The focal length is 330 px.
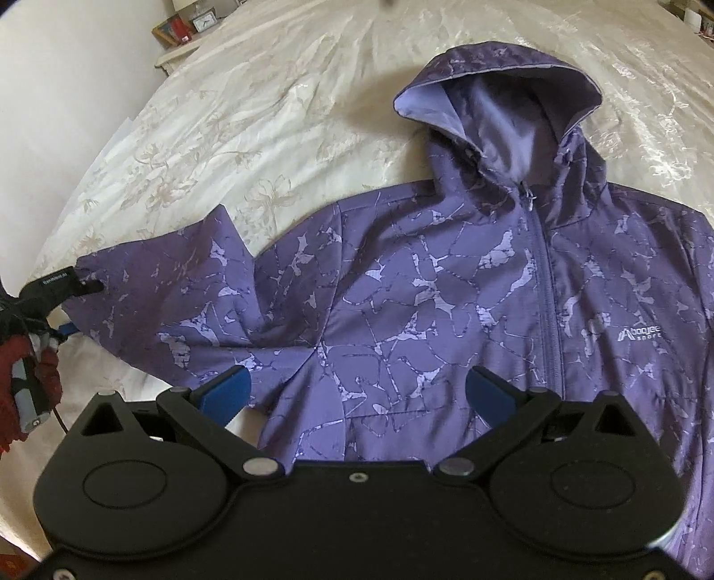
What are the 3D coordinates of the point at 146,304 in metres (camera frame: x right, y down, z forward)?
(-0.214, 0.012, 0.278)

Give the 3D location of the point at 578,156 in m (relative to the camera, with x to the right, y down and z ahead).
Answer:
(0.214, -0.133, 0.248)

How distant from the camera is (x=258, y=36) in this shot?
0.557m

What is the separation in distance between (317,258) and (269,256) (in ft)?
0.149

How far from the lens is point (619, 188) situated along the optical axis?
0.229 metres

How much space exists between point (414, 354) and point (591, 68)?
0.487 meters

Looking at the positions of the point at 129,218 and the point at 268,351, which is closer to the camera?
the point at 268,351

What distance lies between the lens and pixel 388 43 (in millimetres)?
415

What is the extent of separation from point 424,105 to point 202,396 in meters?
0.329

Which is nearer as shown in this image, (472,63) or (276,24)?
(472,63)

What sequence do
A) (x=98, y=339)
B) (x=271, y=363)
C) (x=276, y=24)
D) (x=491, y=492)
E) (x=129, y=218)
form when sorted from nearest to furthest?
(x=491, y=492) < (x=271, y=363) < (x=98, y=339) < (x=129, y=218) < (x=276, y=24)

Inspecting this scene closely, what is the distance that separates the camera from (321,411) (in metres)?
0.202

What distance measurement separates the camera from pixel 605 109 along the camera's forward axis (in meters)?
0.269

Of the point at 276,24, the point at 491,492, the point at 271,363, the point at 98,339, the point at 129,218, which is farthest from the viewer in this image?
the point at 276,24

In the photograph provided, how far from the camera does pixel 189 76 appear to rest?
1.759 ft

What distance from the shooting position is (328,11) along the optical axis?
541 millimetres

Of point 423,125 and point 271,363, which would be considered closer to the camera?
point 271,363

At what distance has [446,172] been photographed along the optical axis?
26.8 cm

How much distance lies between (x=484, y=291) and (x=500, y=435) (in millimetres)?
173

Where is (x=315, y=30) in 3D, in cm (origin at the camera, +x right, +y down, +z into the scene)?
(-8.8, -52.9, 49.9)

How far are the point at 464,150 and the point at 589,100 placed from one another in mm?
155

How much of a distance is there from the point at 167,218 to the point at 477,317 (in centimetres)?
34.6

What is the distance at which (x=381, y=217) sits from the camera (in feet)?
0.852
